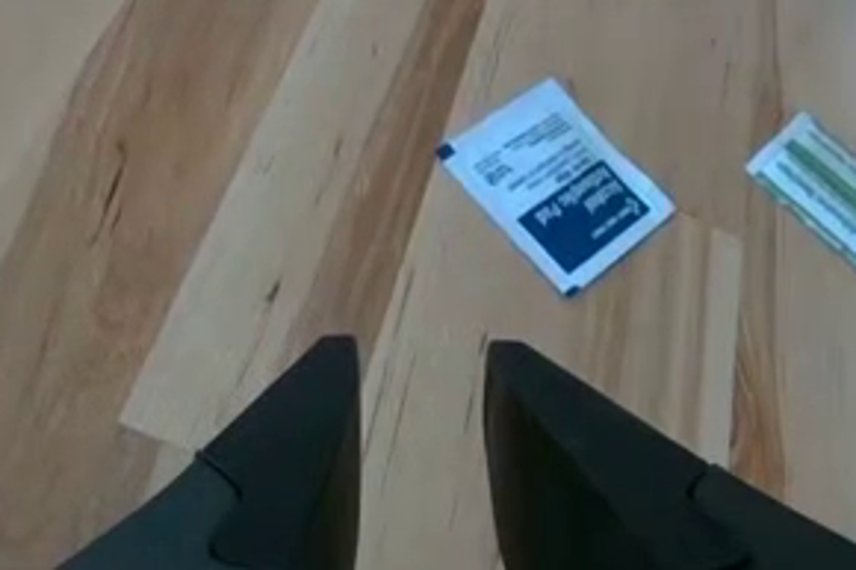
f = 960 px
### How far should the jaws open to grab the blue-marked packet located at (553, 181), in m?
0.051

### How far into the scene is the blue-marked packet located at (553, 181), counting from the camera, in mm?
252

